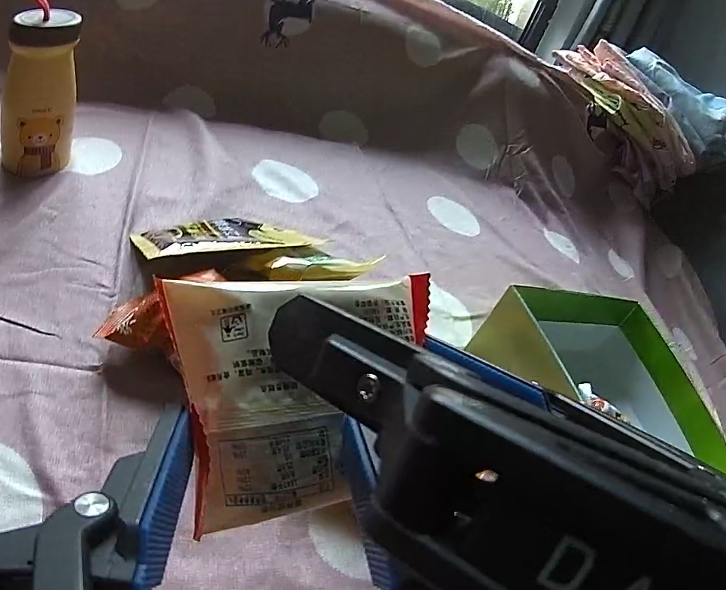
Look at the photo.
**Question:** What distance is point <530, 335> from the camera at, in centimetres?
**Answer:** 29.6 cm

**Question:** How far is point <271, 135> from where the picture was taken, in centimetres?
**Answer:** 50.2 cm

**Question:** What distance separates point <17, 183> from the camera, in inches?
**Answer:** 11.4 in

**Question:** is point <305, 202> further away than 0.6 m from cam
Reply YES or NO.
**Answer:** NO

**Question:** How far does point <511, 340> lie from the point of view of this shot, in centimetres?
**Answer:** 31.0 cm

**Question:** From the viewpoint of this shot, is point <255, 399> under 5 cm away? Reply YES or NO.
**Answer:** NO

